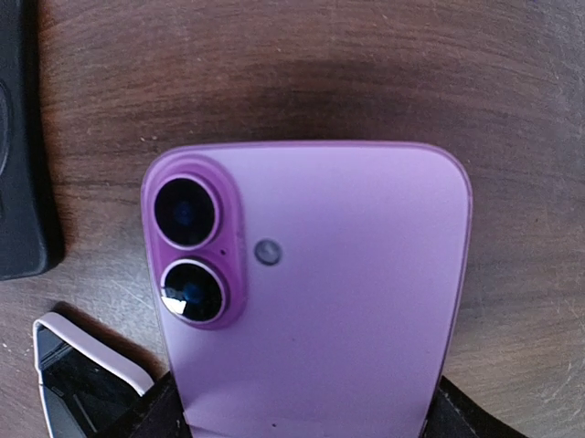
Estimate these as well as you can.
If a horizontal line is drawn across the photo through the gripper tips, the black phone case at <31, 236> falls above it.
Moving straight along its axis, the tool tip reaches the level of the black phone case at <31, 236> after 2.8 centimetres.
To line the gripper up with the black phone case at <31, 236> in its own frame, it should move 12.0 centimetres to the left and 3.7 centimetres up.
